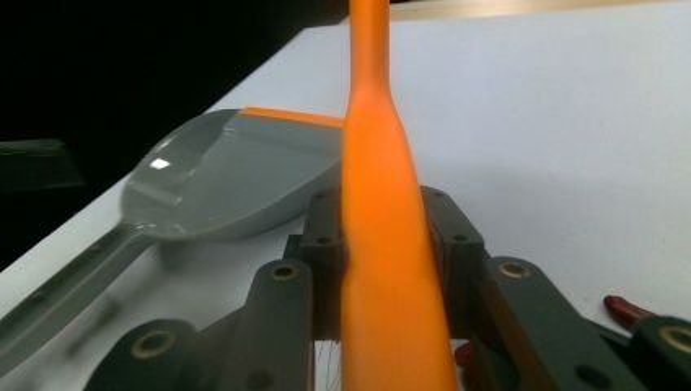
the point at column 339, row 325 distance from viewpoint: 78 millimeters
d_depth(the point at column 559, row 157, the point at column 380, row 113): 81 millimeters
the point at column 585, row 207 observed depth: 152 millimeters
lens-to-point at column 158, row 238 distance: 192 millimeters
the point at column 52, row 153 distance to camera: 166 millimeters
camera range to the point at column 546, row 165: 175 millimeters
